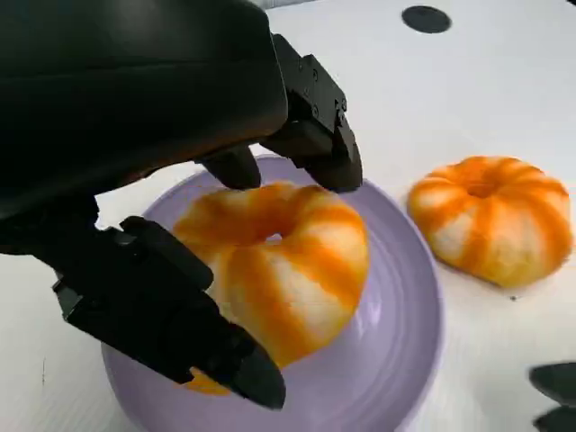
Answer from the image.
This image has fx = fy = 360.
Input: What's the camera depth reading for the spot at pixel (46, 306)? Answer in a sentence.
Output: From the lens, the spot at pixel (46, 306) is about 8.8 inches away.
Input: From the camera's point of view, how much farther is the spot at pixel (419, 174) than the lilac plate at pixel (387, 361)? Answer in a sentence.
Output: The depth of the spot at pixel (419, 174) minus the depth of the lilac plate at pixel (387, 361) comes out to 3.1 inches.
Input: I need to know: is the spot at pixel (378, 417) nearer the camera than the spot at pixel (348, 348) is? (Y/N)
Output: Y
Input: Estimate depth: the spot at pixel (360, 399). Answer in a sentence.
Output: The spot at pixel (360, 399) sits 7.8 inches from the camera.
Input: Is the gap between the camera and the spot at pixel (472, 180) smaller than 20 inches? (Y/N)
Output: Y
